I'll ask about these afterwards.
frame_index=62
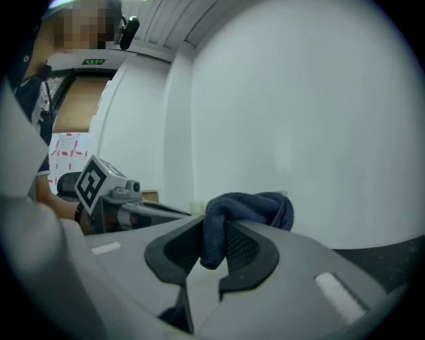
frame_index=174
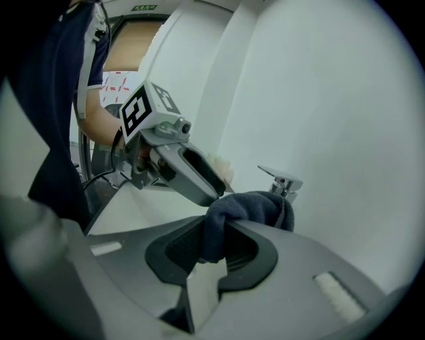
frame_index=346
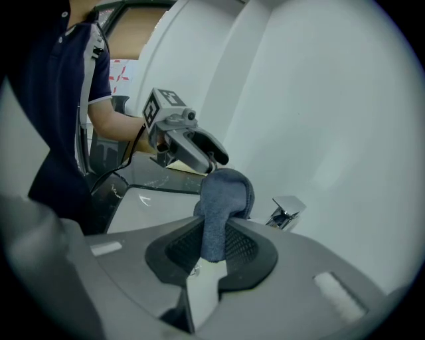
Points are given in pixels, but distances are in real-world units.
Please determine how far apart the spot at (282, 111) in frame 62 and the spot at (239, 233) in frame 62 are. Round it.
14 inches.
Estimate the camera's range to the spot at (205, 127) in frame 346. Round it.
22 inches.
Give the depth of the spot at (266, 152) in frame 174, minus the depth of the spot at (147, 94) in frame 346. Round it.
-12 inches.
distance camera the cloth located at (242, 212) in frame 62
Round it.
4 inches.
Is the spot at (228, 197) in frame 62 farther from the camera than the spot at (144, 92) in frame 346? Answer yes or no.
No.
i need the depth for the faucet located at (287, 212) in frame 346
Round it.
5 inches.
